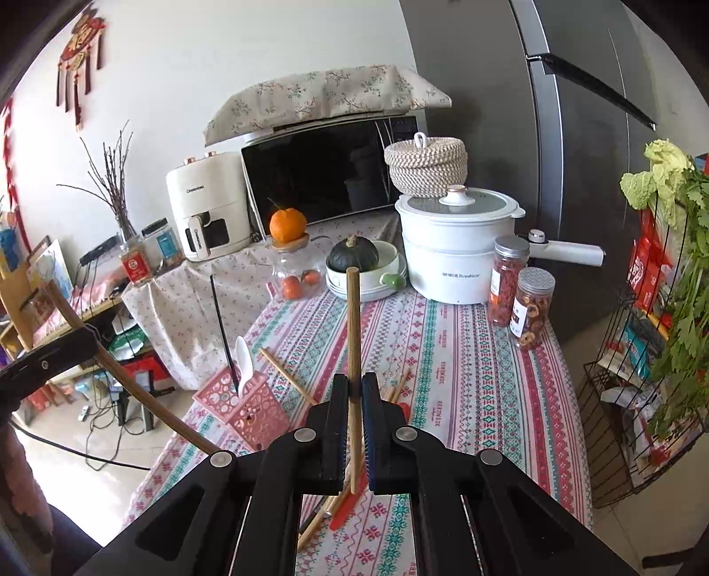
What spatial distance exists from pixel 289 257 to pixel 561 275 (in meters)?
0.660

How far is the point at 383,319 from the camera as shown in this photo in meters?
0.503

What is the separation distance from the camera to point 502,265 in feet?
1.217

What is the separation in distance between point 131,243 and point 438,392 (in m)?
0.909

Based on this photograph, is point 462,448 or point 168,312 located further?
point 168,312

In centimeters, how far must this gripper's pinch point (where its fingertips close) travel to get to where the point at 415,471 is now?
6.5

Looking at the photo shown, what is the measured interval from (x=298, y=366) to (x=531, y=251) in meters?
0.472

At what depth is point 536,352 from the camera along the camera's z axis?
36.3 centimetres

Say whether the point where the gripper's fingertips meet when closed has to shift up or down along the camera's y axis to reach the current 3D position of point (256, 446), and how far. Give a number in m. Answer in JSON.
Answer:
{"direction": "down", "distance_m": 0.129}

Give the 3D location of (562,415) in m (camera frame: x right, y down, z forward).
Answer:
(0.269, 0.136, 0.263)

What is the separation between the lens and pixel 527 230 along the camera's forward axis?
1.838ft

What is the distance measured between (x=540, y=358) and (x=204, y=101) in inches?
46.14

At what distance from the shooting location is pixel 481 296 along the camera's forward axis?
45.6 centimetres

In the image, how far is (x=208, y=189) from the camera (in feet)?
1.952

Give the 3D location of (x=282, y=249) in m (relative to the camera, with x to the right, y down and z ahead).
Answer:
(-0.158, -0.133, 0.556)

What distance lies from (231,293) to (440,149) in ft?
2.188

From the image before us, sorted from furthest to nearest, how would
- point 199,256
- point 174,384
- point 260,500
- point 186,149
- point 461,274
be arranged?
point 174,384 → point 186,149 → point 199,256 → point 461,274 → point 260,500

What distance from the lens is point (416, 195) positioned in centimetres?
49.5

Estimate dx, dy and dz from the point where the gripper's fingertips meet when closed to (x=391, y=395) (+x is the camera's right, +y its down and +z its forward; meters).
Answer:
(0.048, 0.080, 0.236)

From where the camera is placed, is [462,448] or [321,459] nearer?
[321,459]

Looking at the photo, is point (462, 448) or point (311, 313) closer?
point (462, 448)

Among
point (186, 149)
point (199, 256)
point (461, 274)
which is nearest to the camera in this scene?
point (461, 274)

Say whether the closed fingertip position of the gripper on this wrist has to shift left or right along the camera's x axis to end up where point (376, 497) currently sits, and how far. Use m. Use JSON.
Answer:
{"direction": "right", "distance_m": 0.021}

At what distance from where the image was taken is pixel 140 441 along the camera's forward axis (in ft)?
2.175

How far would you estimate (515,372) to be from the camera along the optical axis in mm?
346

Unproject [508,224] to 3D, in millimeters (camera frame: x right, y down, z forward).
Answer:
(253, -145, 387)

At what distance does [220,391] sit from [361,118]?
0.645 meters
